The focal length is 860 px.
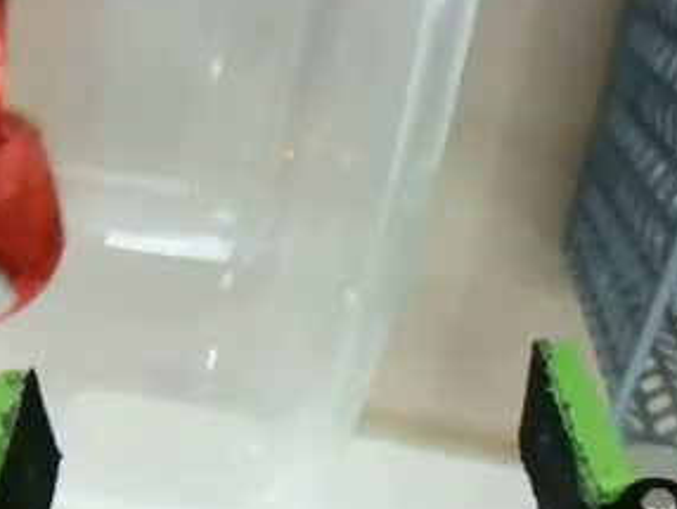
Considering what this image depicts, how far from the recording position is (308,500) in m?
0.45

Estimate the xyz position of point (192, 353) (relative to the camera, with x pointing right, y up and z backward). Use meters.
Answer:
(-0.069, -0.048, -0.402)

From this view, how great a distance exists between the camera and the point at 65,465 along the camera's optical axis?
0.44m

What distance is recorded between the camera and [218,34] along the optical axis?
1.093ft

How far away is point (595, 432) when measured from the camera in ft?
0.38

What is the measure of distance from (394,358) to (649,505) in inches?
11.99

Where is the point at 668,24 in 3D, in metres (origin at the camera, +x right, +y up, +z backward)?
(0.119, 0.079, -0.282)

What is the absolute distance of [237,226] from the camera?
1.219ft

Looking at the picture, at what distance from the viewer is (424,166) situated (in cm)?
36.0

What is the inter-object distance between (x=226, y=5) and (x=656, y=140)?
0.17m

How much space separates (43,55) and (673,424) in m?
0.29

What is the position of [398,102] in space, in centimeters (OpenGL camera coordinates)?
(2.5, 6.2, -34.7)

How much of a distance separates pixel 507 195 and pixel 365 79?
8.1 centimetres

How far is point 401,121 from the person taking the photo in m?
0.35

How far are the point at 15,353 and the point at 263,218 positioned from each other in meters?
0.15

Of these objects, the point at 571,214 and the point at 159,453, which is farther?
the point at 159,453

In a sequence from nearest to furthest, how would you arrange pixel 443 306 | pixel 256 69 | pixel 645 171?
1. pixel 645 171
2. pixel 256 69
3. pixel 443 306

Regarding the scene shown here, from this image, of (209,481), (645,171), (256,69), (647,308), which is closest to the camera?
(647,308)

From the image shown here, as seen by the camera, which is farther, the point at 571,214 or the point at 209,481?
the point at 209,481

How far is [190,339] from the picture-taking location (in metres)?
0.40

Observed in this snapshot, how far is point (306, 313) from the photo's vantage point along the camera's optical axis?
392 millimetres

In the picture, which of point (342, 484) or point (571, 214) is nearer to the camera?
point (571, 214)

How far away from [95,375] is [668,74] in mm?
294
